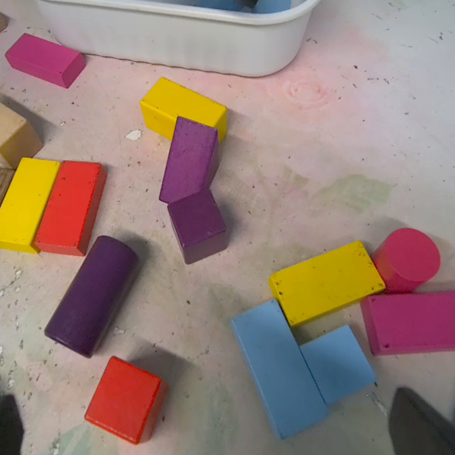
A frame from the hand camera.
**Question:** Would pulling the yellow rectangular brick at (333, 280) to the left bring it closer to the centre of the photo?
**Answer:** yes

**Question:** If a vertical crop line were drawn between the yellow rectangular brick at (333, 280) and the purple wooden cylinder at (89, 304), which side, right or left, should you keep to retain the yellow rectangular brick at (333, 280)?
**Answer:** right

